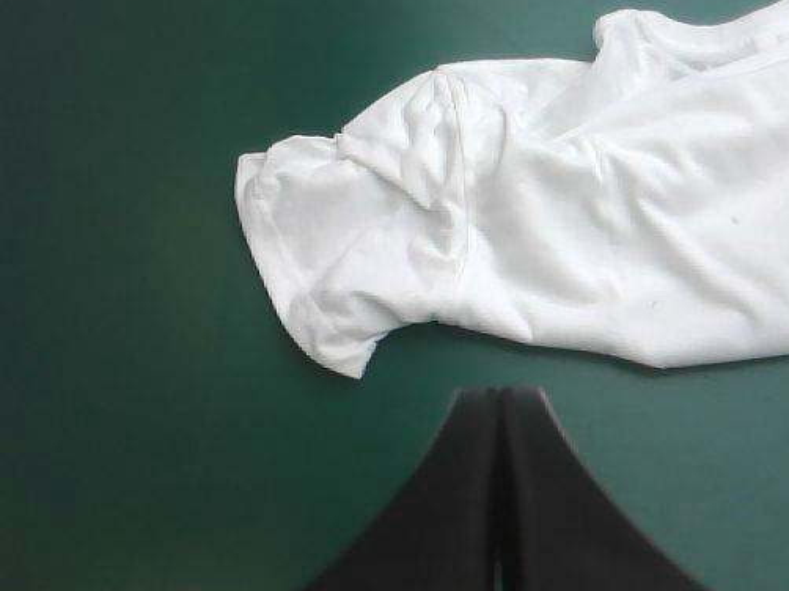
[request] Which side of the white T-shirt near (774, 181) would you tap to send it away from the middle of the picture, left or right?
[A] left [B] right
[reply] A
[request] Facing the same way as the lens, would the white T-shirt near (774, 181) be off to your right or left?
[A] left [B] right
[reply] B
